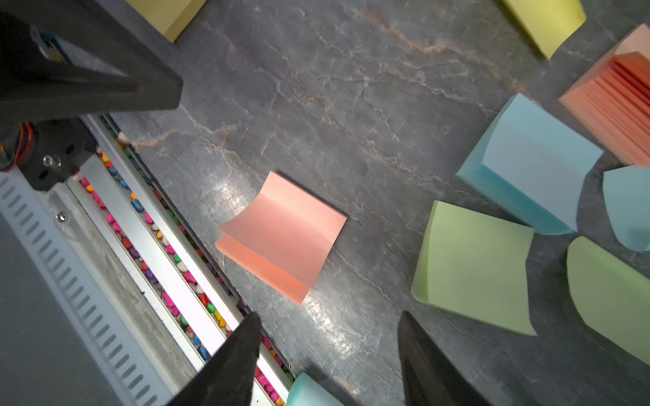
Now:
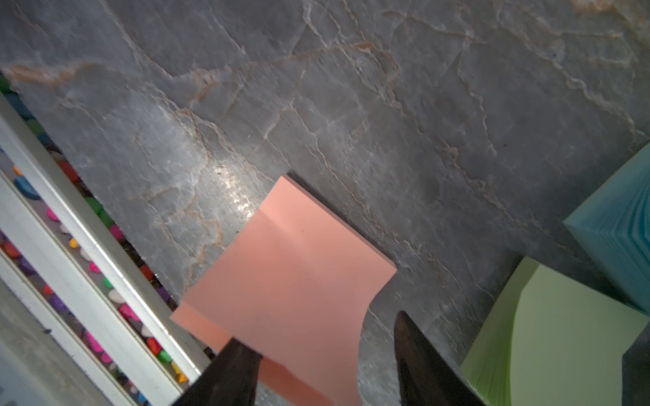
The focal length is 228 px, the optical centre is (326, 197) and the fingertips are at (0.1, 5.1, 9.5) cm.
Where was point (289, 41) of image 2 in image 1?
[270, 102]
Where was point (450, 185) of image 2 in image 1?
[374, 163]
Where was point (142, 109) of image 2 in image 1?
[197, 151]
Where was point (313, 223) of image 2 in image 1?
[292, 196]
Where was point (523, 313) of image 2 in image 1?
[436, 237]
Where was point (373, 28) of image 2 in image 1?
[313, 87]
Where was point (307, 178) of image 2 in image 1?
[288, 173]
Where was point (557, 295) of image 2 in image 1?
[458, 221]
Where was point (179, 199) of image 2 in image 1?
[217, 196]
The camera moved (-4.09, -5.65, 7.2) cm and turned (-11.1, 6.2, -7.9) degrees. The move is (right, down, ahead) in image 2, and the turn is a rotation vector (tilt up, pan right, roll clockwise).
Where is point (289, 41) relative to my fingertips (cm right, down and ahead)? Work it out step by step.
Same point in image 1: (270, 102)
Lens distortion: small
With the camera's turn undone = (270, 102) rotated by (11.1, -6.2, 7.9) degrees = (254, 30)
Shift in x = 254 - 289 = -35 px
Pixels from centre = 254 - 326 = -72 px
Depth = (focal length * move right - pixels from centre * move ahead) / shift = (228 * (-4.09) - (-72) * 7.2) / (-35) = (-932.52 - (-518.4)) / (-35) = -414.12 / (-35) = 11.8 cm
Right of the camera: about -1.9 cm
Down from the camera: about -7.5 cm
From the fingertips = (right, down, depth) - fingertips = (-1.9, -7.5, 11.8) - (0.1, 5.1, 9.5) = (-2.0, -12.6, 2.3) cm
Would closing now pinch that exact spot? no
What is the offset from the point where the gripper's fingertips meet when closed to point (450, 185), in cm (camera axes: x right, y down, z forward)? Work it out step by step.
Same point in image 1: (374, 163)
Lens distortion: small
With the camera's turn undone = (374, 163) rotated by (11.1, -6.2, 7.9) degrees = (358, 123)
Shift in x = 358 - 450 = -92 px
Pixels from centre = 358 - 326 = 32 px
Depth = (focal length * move right - pixels from centre * move ahead) / shift = (228 * (-4.09) - 32 * 7.2) / (-92) = (-932.52 - 230.4) / (-92) = -1162.92 / (-92) = 12.6 cm
Right of the camera = (x - centre x) * depth / focal length = (450 - 326) * 12.6 / 228 = 6.9 cm
Down from the camera = (y - centre y) * depth / focal length = (185 - 197) * 12.6 / 228 = -0.7 cm
From the fingertips = (right, down, depth) - fingertips = (6.9, -0.7, 12.6) - (0.1, 5.1, 9.5) = (6.8, -5.8, 3.1) cm
Would closing now pinch that exact spot? no
